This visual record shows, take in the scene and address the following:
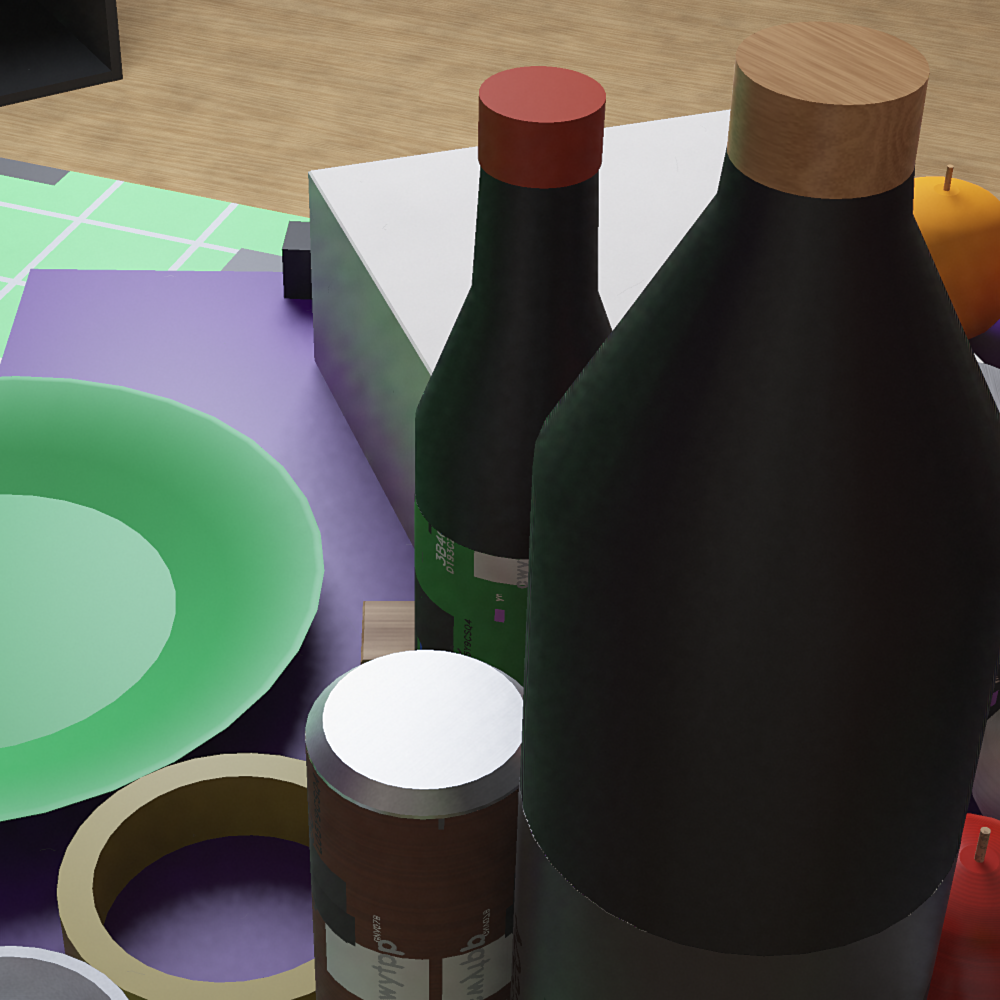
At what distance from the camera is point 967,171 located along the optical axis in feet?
7.401

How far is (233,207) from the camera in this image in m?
0.925

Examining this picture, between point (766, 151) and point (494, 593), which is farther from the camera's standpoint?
point (494, 593)

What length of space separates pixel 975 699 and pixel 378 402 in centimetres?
39.6

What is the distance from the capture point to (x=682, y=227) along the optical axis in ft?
2.457

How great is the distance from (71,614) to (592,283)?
0.835ft

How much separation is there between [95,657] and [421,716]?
0.780ft

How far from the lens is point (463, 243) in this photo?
73.6 cm

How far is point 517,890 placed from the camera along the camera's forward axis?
0.434 meters

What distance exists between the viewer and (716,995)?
0.395 metres

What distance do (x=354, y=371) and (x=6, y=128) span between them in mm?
1628

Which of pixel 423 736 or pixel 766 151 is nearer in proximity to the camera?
pixel 766 151

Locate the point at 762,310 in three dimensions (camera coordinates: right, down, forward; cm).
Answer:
(4.1, -3.0, 33.5)

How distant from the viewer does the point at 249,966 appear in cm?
58.2

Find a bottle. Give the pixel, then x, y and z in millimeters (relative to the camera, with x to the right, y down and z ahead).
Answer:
(765, 578), at (43, 13, 340)

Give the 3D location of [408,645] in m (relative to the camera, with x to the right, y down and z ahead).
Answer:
(-0.028, 0.044, 0.647)

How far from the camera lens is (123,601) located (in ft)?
2.297

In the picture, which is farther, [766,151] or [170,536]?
[170,536]
